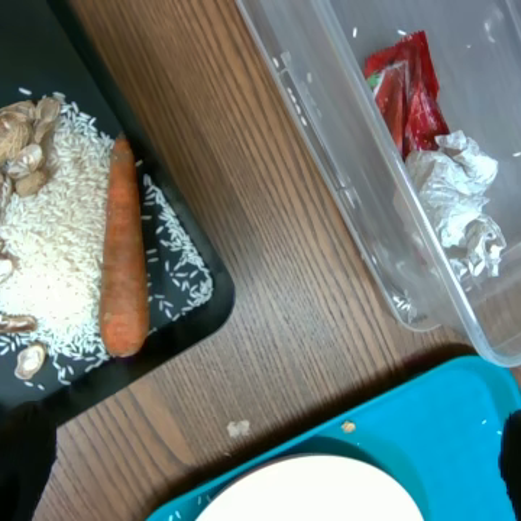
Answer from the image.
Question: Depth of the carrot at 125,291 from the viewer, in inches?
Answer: 10.4in from the camera.

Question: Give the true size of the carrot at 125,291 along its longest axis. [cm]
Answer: 12.4cm.

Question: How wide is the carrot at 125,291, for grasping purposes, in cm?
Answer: I'd estimate 2.1cm.

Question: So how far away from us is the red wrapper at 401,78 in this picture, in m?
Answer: The red wrapper at 401,78 sits about 0.290m away.

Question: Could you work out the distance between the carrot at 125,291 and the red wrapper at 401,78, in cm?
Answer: Around 21.0cm, point to point.

